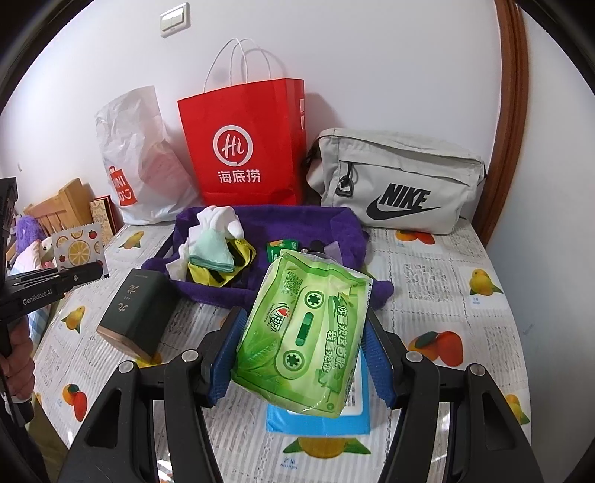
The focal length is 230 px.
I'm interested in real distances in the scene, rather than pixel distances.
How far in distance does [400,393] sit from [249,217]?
1.398ft

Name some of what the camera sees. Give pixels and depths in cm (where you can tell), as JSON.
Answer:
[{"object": "sachet", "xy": [76, 249]}, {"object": "green tissue pack", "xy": [303, 334], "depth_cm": 9.4}, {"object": "blue box", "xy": [317, 425], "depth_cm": 14.9}]

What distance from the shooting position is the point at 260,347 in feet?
0.288

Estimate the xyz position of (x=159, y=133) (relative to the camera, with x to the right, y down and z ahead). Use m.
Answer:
(-0.307, -0.256, 0.374)

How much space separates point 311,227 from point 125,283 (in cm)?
33.7

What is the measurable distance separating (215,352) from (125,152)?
0.486 metres

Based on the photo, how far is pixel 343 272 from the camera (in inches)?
4.51

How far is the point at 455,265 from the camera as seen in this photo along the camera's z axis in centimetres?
34.8

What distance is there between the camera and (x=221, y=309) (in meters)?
0.306

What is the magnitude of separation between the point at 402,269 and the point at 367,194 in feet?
0.473

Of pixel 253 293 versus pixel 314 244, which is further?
pixel 314 244

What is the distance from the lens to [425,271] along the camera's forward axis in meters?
0.343

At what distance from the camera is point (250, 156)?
15.58 inches

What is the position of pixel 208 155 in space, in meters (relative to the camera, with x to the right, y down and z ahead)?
(-0.192, -0.198, 0.408)

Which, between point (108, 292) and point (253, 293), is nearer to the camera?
point (253, 293)

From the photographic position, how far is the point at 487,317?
0.260 metres

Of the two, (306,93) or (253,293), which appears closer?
(253,293)

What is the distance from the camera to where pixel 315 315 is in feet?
0.328
